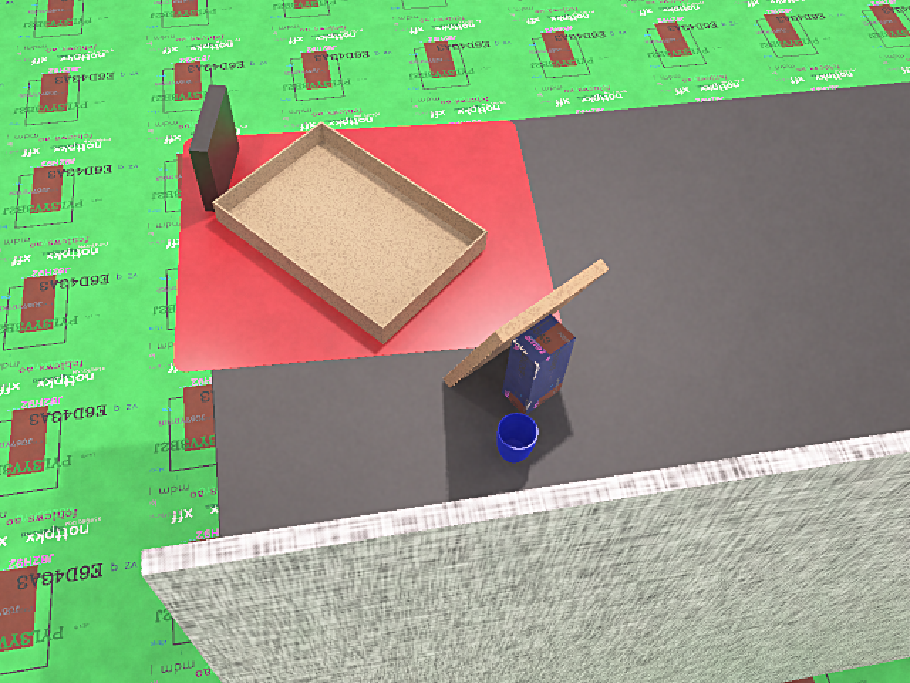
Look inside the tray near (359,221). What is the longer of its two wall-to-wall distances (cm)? 31.7
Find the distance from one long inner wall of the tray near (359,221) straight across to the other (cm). 21.3
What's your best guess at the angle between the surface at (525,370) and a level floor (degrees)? 90
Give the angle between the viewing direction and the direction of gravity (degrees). 33
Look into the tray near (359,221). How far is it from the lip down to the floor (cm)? 3.6
